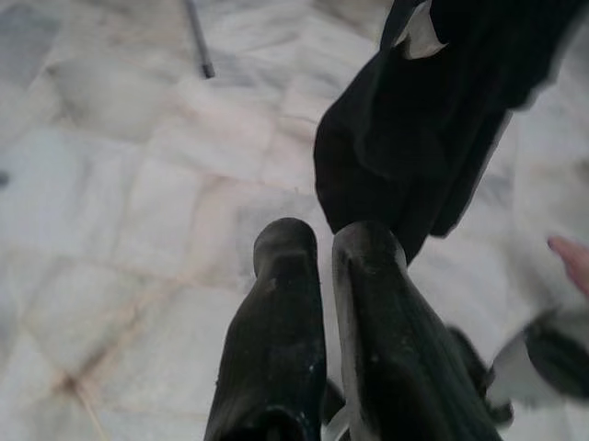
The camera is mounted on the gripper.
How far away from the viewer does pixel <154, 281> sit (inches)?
From the viewpoint of this photo, pixel <154, 281> is 27.6 inches away.

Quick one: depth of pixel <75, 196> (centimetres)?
Pixel <75, 196> lies at roughly 75.4 centimetres from the camera.

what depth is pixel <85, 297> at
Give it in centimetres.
The z-distance from the camera to pixel <85, 297> is 67.0 centimetres.

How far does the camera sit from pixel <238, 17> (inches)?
From where the picture was taken, pixel <238, 17> is about 38.6 inches away.

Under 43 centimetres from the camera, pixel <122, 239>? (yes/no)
No

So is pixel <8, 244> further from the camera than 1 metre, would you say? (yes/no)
No

